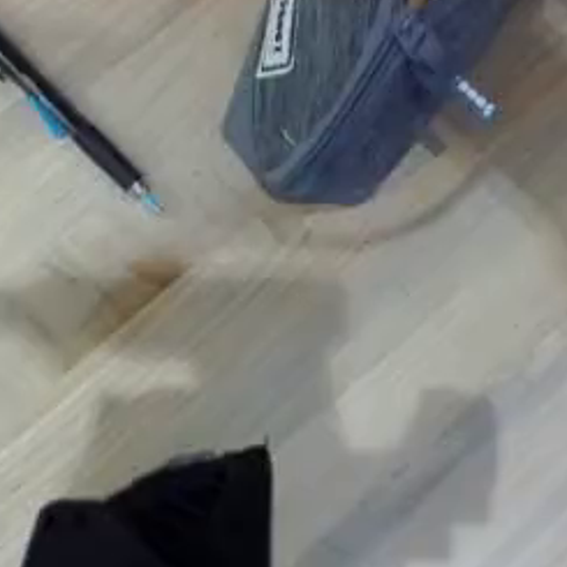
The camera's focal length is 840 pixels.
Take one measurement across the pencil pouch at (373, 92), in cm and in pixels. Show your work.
Physical span ≈ 10.5 cm
Edge pixels: (234, 92), (480, 92)
Span in pixels = 480 - 234 = 246 px
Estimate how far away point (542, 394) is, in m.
0.419
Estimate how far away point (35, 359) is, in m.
0.383
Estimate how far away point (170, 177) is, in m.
0.389
